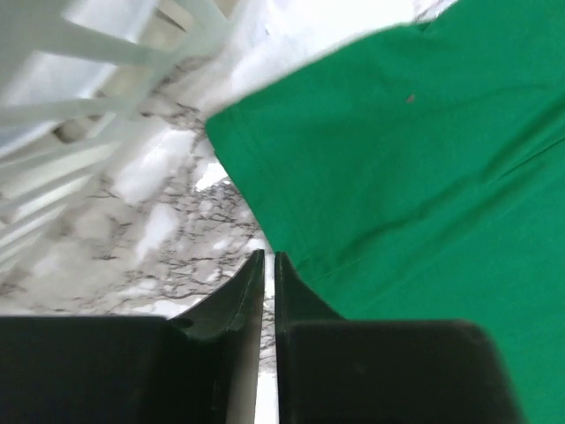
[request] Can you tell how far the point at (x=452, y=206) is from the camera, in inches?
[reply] 7 in from the camera.
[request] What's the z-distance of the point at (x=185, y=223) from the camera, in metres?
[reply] About 0.21 m.
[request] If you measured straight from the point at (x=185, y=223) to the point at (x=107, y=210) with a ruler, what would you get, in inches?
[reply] That's roughly 2 in.
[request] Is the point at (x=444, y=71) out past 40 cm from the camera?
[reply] No.
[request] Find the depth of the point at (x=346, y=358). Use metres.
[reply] It's roughly 0.03 m from the lens.
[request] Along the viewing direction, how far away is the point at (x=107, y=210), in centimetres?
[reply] The camera is 21 cm from the point at (x=107, y=210).
